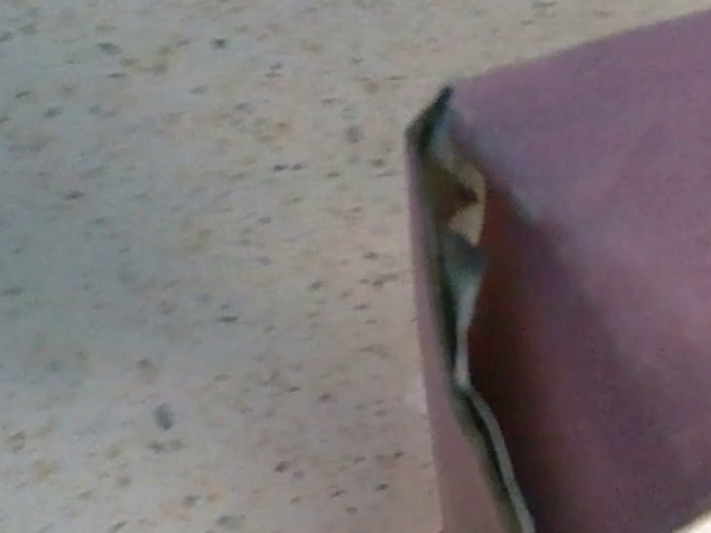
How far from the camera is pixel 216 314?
19.4cm

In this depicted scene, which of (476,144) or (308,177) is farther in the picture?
(308,177)

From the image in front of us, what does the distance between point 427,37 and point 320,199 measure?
0.058 meters

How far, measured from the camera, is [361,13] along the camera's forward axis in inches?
8.67

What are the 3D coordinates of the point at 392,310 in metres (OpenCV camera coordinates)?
(0.010, 0.012, 0.208)

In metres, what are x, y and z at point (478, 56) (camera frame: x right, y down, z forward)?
(0.035, -0.060, 0.229)

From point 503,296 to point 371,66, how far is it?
174 mm

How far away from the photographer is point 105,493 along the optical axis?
0.180 m

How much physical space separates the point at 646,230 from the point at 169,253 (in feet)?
0.514

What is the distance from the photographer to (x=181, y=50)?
0.666 ft

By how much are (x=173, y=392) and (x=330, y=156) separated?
0.071m

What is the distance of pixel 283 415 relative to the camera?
195 mm

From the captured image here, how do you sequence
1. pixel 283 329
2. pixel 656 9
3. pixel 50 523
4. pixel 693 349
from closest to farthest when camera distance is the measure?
pixel 693 349
pixel 50 523
pixel 283 329
pixel 656 9

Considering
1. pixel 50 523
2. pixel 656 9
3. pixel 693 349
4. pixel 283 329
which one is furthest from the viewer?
pixel 656 9

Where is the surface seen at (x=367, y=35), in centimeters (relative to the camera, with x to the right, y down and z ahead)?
(0.4, -6.2, 21.9)

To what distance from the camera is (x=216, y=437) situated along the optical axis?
189mm

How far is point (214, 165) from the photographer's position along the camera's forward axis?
0.200m

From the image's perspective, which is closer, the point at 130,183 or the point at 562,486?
the point at 562,486

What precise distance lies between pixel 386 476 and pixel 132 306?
7.3 centimetres

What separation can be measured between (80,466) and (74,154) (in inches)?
2.73

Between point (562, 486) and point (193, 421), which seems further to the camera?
point (193, 421)

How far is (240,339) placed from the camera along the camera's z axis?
0.195 metres

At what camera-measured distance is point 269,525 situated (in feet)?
0.621
